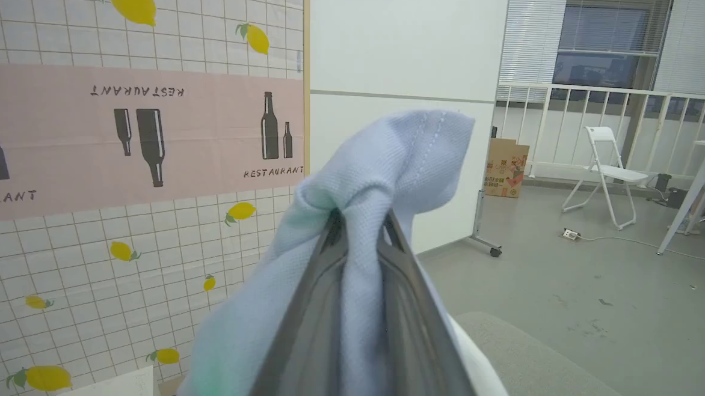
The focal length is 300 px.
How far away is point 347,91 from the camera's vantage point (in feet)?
3.492

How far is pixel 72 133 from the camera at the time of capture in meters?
0.580

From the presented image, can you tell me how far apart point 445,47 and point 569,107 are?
2.387m

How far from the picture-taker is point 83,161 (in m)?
0.604

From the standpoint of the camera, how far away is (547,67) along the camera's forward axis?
2756mm

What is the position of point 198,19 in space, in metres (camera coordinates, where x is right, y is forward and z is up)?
(-0.346, 0.631, 0.401)

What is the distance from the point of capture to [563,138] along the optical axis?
9.306 ft

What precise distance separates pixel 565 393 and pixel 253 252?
2.652ft

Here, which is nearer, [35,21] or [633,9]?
[35,21]

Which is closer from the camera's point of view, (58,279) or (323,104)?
(58,279)

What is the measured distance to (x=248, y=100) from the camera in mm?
737

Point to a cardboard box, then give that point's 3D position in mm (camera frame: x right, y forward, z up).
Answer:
(506, 169), at (1393, 2628, 266)

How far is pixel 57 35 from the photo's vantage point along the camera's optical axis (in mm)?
520

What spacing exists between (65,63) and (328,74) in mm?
687

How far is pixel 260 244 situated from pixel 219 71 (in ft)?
1.574

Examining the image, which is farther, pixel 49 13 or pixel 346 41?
pixel 346 41

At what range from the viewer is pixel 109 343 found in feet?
2.434

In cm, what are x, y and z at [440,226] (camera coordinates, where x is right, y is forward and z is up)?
(44.6, 149.7, -14.1)
